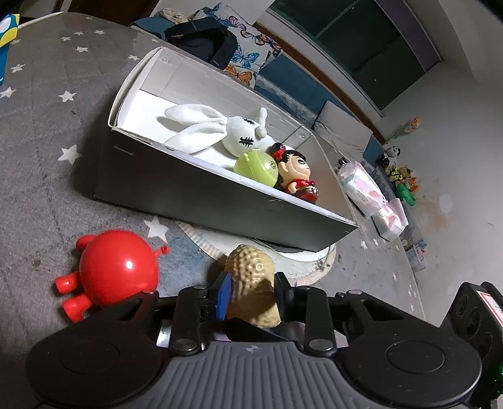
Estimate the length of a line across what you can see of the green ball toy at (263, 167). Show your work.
Real size: about 4.6 cm
Endpoints: (238, 157), (278, 174)
Size in pixels = sqrt((278 - 238)^2 + (174 - 157)^2) = 43 px
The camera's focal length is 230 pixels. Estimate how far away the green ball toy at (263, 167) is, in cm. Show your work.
Depth = focal length * real size / size in pixels = 230 * 4.6 / 43 = 24.6 cm
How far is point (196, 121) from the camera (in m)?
0.241
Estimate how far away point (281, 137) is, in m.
0.362
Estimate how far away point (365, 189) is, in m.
0.493
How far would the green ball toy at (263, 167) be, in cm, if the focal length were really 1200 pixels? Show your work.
Depth = focal length * real size / size in pixels = 1200 * 4.6 / 43 = 128.4 cm
